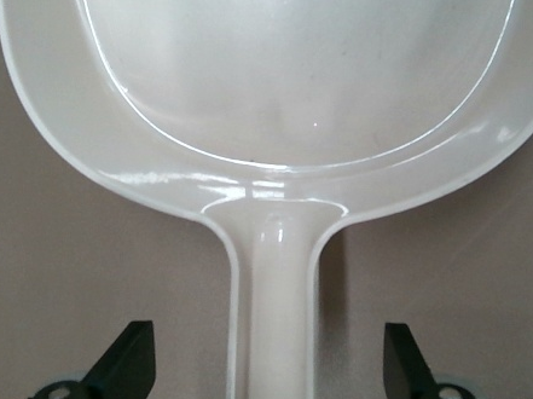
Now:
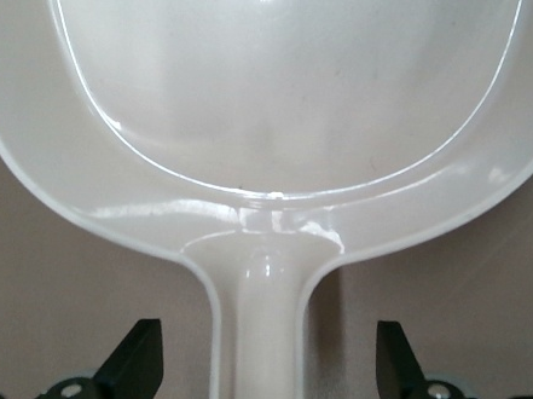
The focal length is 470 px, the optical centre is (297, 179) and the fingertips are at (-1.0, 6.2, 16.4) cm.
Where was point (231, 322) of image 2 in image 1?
[247, 278]
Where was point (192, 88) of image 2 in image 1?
[207, 68]
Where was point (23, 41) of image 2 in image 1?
[50, 21]
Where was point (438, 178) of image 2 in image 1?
[436, 150]
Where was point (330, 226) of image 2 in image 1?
[336, 194]
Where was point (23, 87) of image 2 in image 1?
[51, 63]
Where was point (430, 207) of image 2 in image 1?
[430, 176]
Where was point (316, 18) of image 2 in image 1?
[324, 2]
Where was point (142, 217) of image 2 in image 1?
[162, 183]
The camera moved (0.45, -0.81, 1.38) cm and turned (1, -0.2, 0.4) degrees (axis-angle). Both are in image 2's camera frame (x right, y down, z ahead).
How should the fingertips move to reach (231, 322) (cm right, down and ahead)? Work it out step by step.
In image 1: (247, 278)
Lens distortion: small
Corrected for the turn = (247, 278) rotated by (-1, 0.2, -0.4) degrees = (249, 287)
Disparity in y = 287 - 322 = -35 px
Pixels from centre = 287 - 179 = 108 px
Depth = (focal length * move down - pixels from centre * move ahead) / disparity = (470 * (-0.81) - 108 * 1.38) / (-35) = (-380.7 - 149.04) / (-35) = -529.74 / (-35) = 15.1 cm
Right of the camera = (x - centre x) * depth / focal length = (231 - 297) * 15.1 / 470 = -2.1 cm
Down from the camera = (y - centre y) * depth / focal length = (322 - 179) * 15.1 / 470 = 4.6 cm
From the fingertips = (right, down, depth) - fingertips = (-2.1, 4.6, 15.1) - (-1.0, 6.2, 16.4) = (-1.1, -1.6, -1.3) cm
Would closing now pinch that exact spot? maybe
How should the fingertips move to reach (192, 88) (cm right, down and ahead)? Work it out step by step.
In image 1: (207, 68)
Lens distortion: small
Corrected for the turn = (207, 68) rotated by (-1, 0.2, -0.4) degrees = (208, 77)
Disparity in x = 208 - 192 = 16 px
Pixels from centre = 208 - 297 = -89 px
Depth = (focal length * move right - pixels from centre * move ahead) / disparity = (470 * 0.45 - (-89) * 1.38) / 16 = (211.5 - (-122.82)) / 16 = 334.32 / 16 = 20.9 cm
Right of the camera = (x - centre x) * depth / focal length = (192 - 297) * 20.9 / 470 = -4.7 cm
Down from the camera = (y - centre y) * depth / focal length = (88 - 179) * 20.9 / 470 = -4.0 cm
From the fingertips = (right, down, depth) - fingertips = (-4.7, -4.0, 20.9) - (-1.0, 6.2, 16.4) = (-3.7, -10.2, 4.5) cm
Would closing now pinch that exact spot? no
